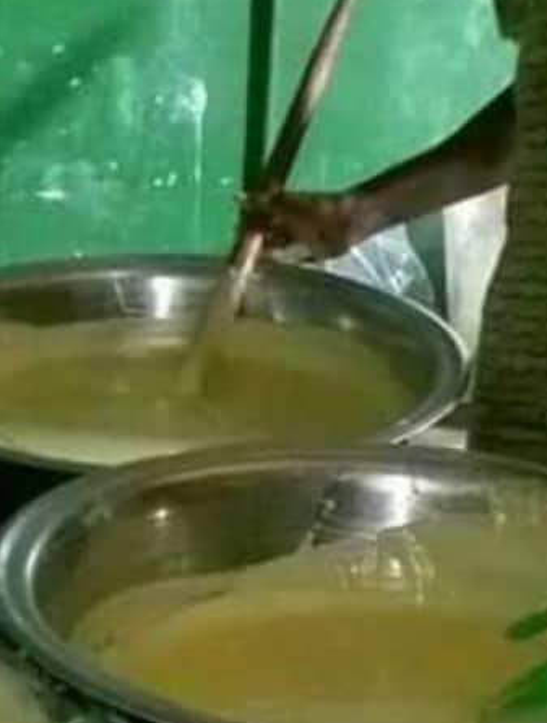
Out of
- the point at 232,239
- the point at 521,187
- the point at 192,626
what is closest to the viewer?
the point at 192,626

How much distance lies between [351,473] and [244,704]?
0.23 meters

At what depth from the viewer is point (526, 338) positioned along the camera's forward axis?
1.74 metres

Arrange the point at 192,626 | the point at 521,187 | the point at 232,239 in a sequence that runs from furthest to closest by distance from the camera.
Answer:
the point at 232,239 > the point at 521,187 > the point at 192,626

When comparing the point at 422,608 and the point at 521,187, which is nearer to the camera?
the point at 422,608

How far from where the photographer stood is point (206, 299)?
1.99 metres

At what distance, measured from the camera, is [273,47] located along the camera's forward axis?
2500 millimetres

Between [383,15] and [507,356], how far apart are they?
36.3 inches

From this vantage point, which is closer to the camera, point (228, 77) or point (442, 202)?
point (442, 202)

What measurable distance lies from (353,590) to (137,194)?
3.57ft

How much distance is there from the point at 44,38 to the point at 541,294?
0.86 meters

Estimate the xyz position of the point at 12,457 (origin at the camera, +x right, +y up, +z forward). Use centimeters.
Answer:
(-19, -7, 149)

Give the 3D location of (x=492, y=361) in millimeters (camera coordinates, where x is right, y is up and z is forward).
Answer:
(190, 0, 1791)

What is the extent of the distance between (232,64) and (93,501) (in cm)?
119

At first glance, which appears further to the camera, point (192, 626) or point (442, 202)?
point (442, 202)

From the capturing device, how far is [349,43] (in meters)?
2.57

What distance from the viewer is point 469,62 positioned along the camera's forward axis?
8.65 feet

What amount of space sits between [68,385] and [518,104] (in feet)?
1.58

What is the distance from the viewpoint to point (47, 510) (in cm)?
137

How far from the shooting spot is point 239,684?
53.4 inches

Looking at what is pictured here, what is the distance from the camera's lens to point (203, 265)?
2.01 metres

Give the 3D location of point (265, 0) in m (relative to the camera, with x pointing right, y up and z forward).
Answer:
(-0.01, 0.44, 2.48)

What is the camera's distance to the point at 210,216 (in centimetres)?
254
